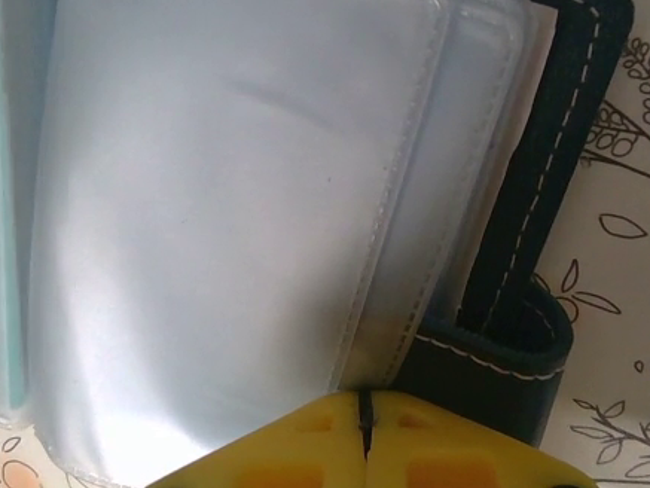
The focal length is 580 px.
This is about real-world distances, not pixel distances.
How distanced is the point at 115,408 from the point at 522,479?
0.071 m

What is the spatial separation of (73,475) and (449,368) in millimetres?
84

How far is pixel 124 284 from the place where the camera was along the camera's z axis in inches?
3.74

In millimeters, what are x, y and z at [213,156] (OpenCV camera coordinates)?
(-16, -12, 82)

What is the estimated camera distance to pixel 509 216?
76 millimetres

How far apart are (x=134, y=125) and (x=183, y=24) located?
1.7cm

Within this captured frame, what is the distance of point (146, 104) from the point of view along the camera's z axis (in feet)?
0.272

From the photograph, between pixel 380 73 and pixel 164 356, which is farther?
pixel 164 356

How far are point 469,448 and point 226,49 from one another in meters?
0.060

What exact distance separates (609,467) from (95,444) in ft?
0.289

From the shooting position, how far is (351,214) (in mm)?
78

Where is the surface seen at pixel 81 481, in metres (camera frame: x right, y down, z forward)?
(-0.052, 0.050, 0.130)

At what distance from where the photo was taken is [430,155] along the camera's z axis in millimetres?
73

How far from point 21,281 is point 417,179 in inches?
2.85

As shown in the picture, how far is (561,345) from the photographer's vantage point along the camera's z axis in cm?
7.6

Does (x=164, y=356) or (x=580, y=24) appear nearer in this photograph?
(x=580, y=24)

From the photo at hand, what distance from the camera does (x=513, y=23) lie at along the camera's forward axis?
0.066 m

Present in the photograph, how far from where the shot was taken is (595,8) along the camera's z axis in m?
0.068

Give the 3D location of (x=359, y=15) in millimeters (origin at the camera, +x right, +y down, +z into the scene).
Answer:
(4, -28, 69)

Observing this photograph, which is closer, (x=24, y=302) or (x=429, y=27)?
(x=429, y=27)

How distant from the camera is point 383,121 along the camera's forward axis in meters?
0.073
